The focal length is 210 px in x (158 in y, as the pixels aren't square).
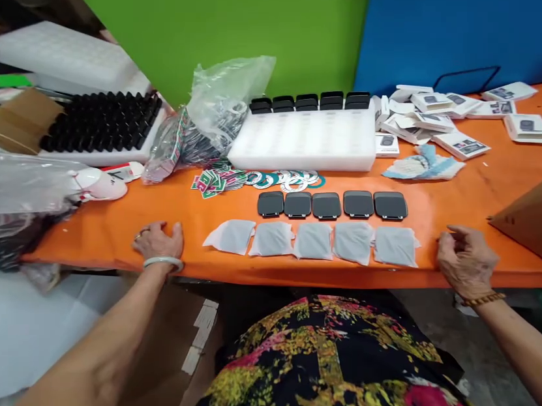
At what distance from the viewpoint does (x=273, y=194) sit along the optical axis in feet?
1.59

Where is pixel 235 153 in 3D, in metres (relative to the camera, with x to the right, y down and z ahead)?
(-0.088, -0.165, 0.526)

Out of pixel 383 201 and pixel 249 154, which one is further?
pixel 249 154

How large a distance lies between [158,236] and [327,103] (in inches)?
23.14

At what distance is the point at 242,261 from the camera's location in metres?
0.41

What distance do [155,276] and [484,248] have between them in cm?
51.6

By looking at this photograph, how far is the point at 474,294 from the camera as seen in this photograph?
27.5 centimetres

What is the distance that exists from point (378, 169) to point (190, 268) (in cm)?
51.1

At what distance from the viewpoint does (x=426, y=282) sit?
0.37m

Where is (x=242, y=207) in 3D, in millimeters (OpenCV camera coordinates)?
(-65, 13, 484)

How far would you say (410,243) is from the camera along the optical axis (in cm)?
34.6

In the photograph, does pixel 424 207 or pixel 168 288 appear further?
pixel 168 288

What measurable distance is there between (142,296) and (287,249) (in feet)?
0.81

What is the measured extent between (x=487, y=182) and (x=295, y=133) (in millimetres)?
446

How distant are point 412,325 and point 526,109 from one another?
2.530ft

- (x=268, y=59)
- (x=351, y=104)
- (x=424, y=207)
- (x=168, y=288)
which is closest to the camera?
(x=424, y=207)

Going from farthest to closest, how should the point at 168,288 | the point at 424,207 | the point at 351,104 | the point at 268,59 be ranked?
the point at 168,288 → the point at 351,104 → the point at 268,59 → the point at 424,207

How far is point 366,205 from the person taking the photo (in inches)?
16.51

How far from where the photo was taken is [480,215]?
14.20 inches

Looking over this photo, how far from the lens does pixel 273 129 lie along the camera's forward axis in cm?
53.7

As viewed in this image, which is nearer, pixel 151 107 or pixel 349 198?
pixel 349 198

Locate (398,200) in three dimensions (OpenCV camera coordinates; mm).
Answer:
(266, -8, 411)

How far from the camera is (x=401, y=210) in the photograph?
15.48 inches
